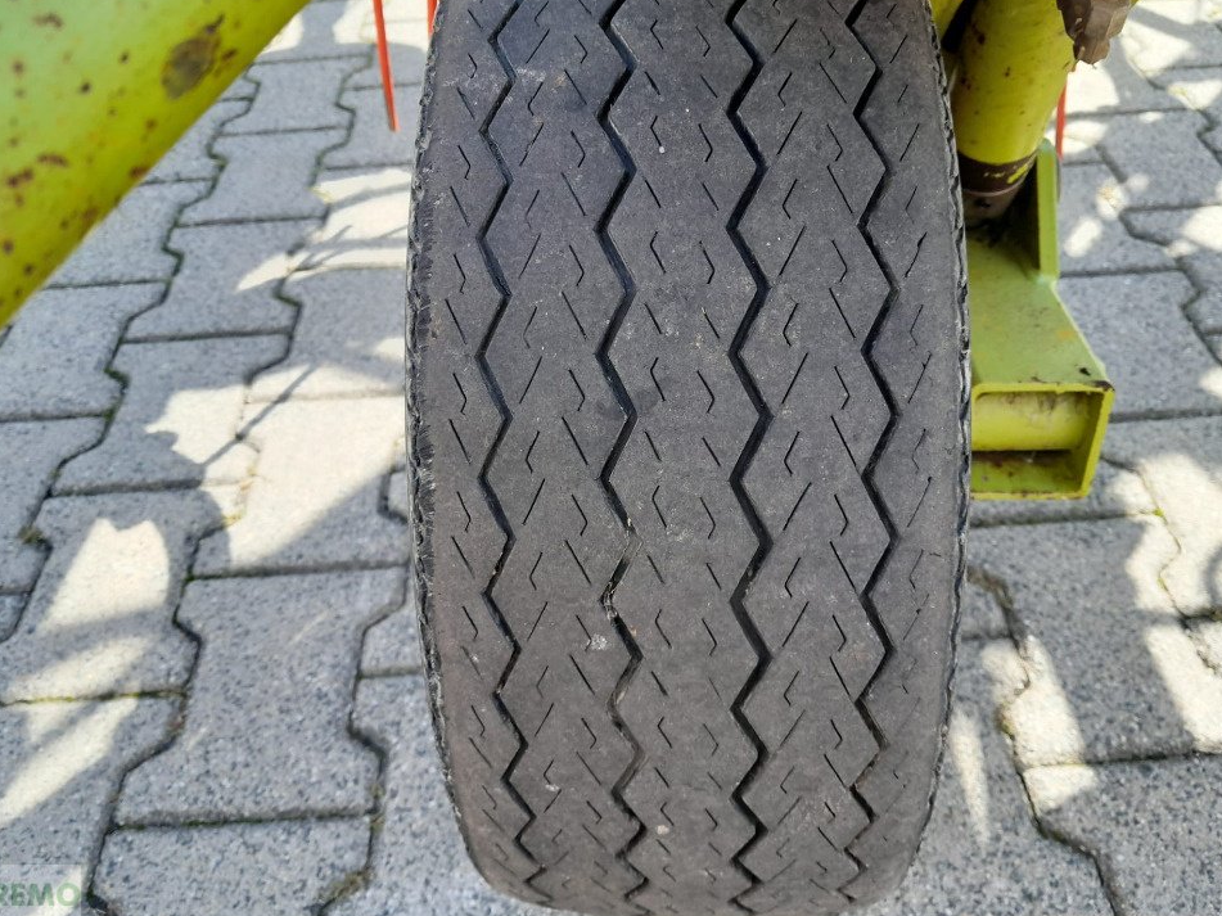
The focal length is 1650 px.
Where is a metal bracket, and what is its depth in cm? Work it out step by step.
Location: (1029, 356)
Endpoints: (1040, 148), (1040, 496)
Size in the image = 496 − 148 = 348 px
Actual size ≈ 20.4 cm
Distance from the camera = focal length × actual size / size in the image = 1650 × 20.4 / 348 = 96.7 cm
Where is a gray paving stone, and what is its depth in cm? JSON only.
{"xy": [983, 836], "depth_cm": 95.3}
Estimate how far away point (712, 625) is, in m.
0.705
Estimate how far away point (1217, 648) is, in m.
1.039
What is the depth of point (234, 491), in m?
1.216
